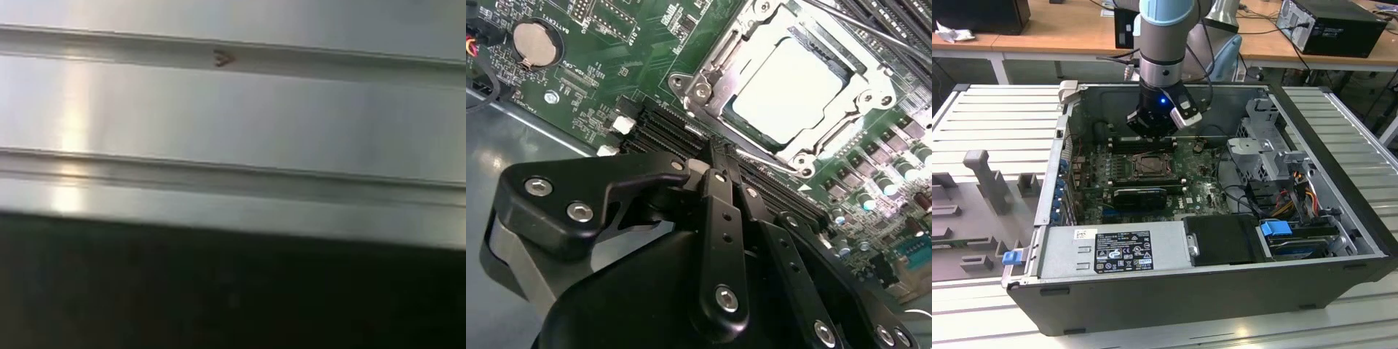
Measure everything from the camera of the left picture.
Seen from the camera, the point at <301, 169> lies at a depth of 8 inches.
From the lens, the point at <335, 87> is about 8 inches away.
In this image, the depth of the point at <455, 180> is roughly 8 inches.
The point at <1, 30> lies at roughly 9 inches from the camera.
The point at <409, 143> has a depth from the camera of 8 inches.
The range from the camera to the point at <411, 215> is 8 inches.
